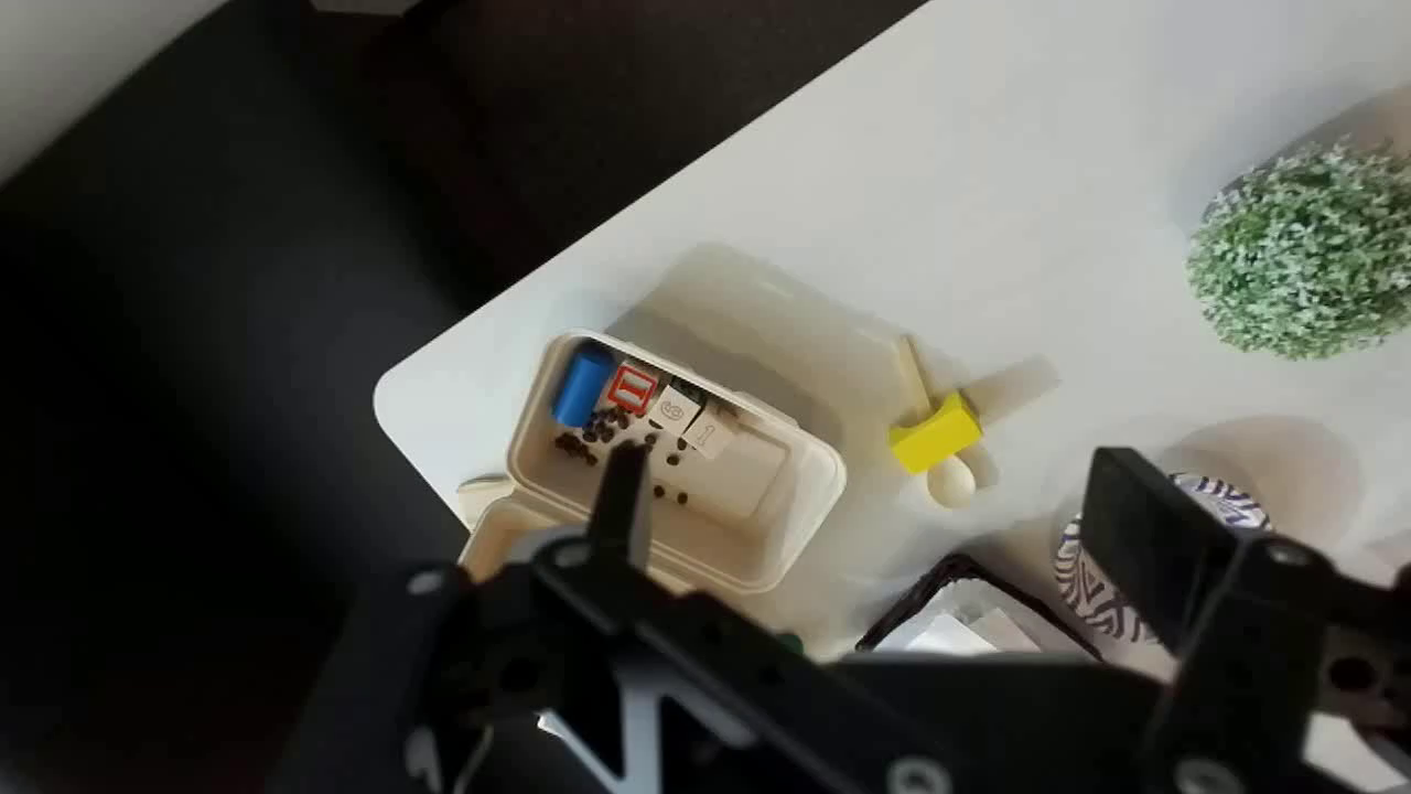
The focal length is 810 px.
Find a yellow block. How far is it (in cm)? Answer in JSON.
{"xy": [928, 442], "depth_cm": 58.5}
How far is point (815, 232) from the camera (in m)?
0.56
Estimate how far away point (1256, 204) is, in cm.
44.3
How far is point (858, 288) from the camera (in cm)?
57.8
